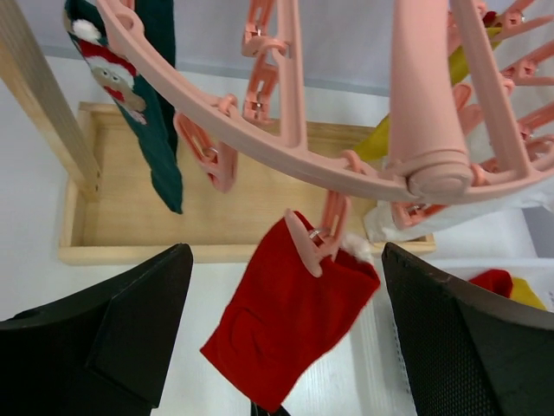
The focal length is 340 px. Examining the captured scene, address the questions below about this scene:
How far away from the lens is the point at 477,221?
682 millimetres

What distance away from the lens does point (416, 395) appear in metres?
0.111

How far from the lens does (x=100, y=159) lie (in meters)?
0.523

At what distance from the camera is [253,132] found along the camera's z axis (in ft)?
0.441

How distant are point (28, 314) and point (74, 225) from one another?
42.8 centimetres

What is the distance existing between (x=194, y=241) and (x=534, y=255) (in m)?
0.682

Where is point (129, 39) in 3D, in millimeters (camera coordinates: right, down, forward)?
(-60, -67, 132)

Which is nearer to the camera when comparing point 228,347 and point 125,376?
point 125,376

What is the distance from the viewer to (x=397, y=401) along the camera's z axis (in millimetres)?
517

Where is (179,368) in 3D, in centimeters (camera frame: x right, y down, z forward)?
(-13.9, 21.8, 45.8)

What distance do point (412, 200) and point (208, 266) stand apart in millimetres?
409

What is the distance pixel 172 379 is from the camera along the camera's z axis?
0.451 meters

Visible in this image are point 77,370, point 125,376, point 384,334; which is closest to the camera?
point 77,370

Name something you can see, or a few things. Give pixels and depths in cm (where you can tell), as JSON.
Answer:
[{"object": "wooden post", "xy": [43, 113], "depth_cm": 30.2}, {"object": "red sock", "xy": [286, 330], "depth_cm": 24.8}, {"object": "hanger", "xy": [286, 143]}]

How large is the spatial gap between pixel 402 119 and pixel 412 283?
7.8cm

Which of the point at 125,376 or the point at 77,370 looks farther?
the point at 125,376

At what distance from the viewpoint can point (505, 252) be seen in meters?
0.674

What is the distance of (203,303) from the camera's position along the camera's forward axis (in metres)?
0.495
